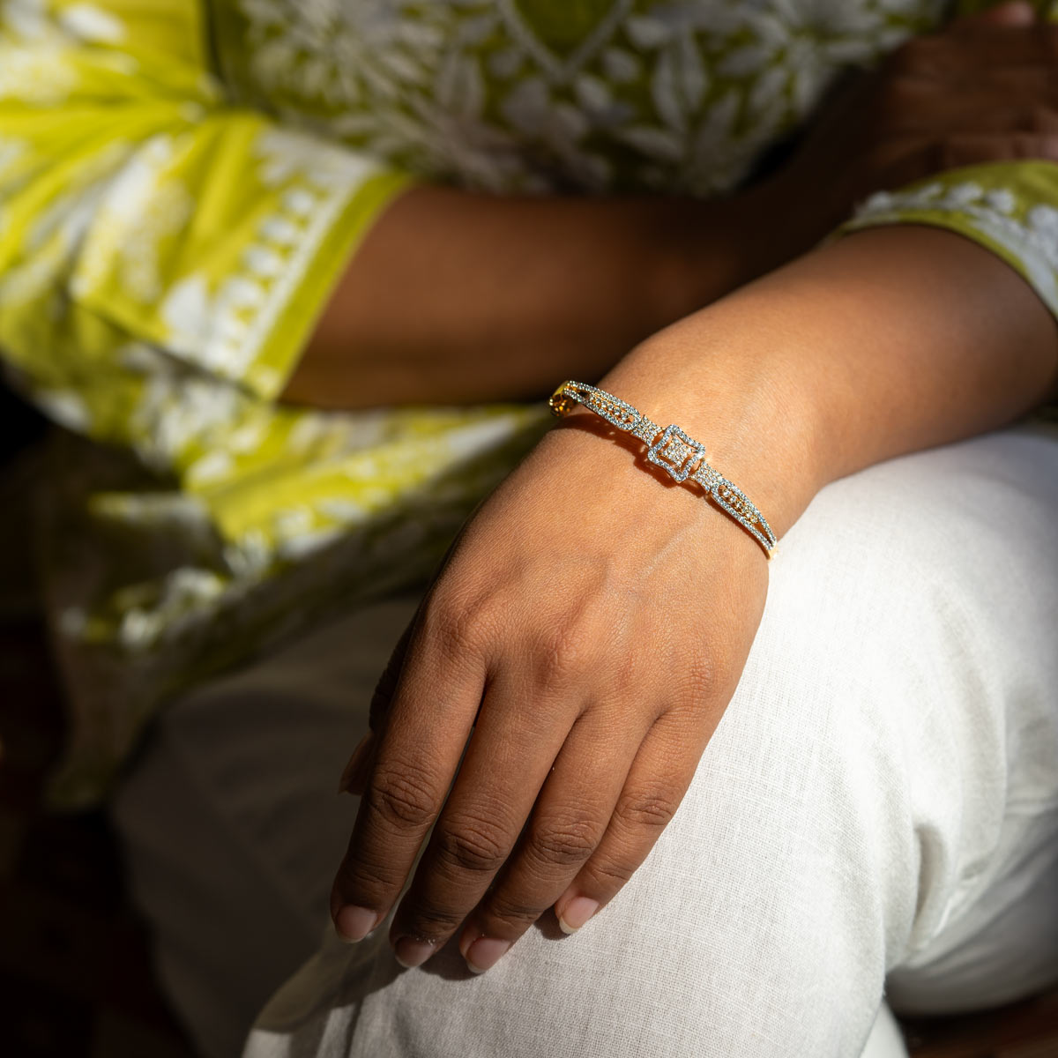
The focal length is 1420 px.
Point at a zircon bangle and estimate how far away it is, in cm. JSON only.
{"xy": [668, 453], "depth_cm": 31.6}
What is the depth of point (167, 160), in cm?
47.0
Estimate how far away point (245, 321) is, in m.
0.450
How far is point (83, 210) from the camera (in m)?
0.458
